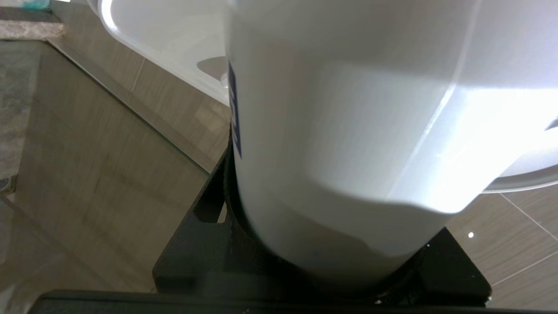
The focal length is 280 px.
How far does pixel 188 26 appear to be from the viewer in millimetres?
261

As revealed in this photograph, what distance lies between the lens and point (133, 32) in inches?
10.62

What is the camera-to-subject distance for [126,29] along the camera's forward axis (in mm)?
270
